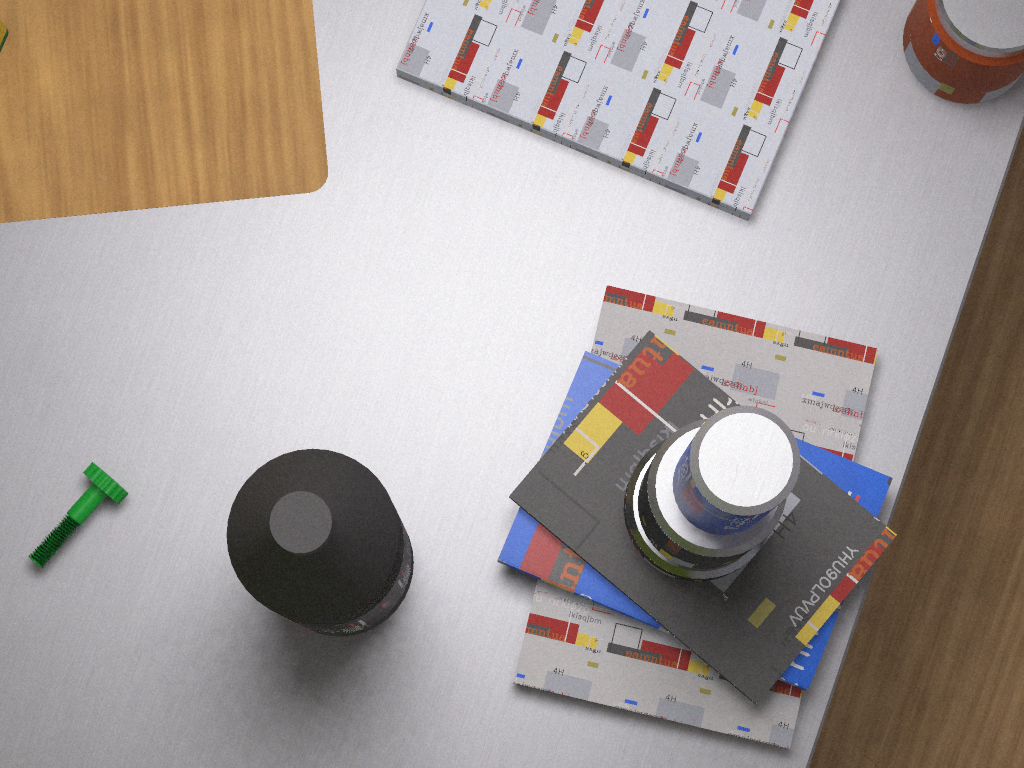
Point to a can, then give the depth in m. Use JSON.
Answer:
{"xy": [736, 470], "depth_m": 1.241}

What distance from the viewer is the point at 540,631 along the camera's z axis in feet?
5.048

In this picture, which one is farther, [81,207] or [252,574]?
[81,207]

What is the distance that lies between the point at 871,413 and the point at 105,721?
495mm

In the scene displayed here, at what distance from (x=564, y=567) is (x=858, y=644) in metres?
0.720

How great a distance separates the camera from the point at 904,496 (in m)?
2.202

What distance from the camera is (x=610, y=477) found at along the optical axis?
4.988 ft

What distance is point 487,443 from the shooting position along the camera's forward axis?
157.3cm

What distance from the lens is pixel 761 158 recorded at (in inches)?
61.97

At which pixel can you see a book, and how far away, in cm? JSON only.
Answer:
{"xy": [733, 607], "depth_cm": 151.1}

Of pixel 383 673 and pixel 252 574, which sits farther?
pixel 383 673

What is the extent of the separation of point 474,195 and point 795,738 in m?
0.381

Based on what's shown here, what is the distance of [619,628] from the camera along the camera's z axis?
5.050ft

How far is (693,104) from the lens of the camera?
1578mm

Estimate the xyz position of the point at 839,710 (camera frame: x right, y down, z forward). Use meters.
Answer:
(0.274, 0.273, 2.178)

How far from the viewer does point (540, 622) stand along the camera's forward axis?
1.539m

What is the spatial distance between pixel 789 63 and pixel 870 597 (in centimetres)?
72.7

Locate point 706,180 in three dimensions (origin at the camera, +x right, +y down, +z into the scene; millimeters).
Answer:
(117, -123, 1572)
